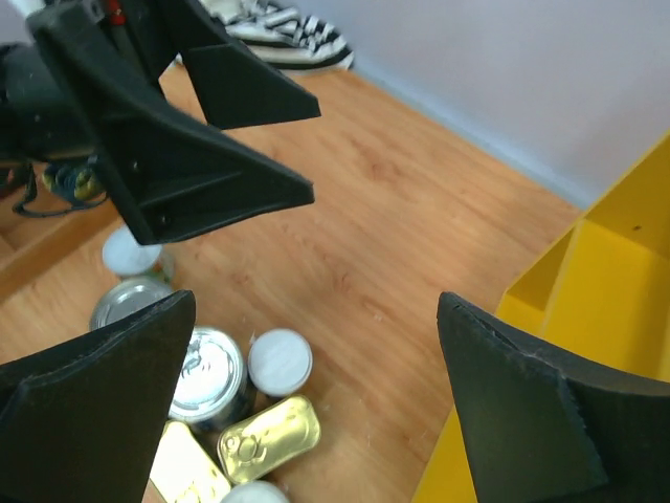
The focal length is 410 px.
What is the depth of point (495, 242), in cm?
59.0
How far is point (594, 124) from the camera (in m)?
0.566
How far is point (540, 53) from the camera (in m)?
0.554
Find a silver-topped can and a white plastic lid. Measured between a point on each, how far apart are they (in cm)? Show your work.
Silver-topped can: at (133, 293), depth ≈ 40.9 cm
White plastic lid: at (280, 355), depth ≈ 42.2 cm
Gap in the image plane ≈ 16.1 cm
Depth gap = 42.2 − 40.9 = 1.3 cm
Total distance = √(gap in the image plane² + depth gap²) = √(16.1² + 1.3²) = 16.2 cm
